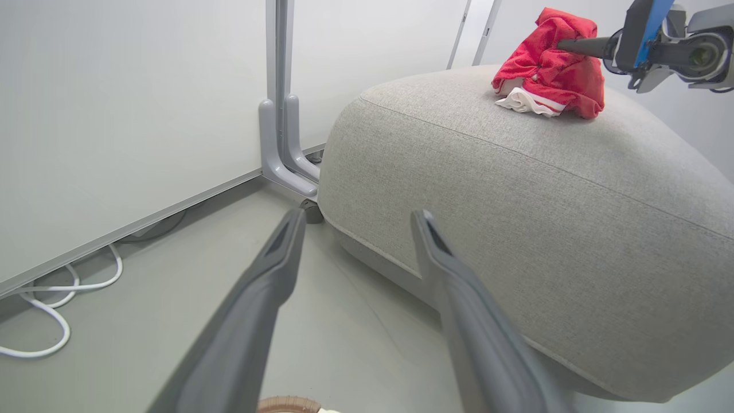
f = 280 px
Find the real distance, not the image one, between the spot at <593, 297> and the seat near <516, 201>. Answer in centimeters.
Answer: 12.9 cm
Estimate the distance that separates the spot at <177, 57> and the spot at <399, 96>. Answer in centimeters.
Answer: 34.8 cm
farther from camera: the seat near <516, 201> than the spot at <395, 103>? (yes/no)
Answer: no
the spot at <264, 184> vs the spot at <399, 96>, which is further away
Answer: the spot at <264, 184>
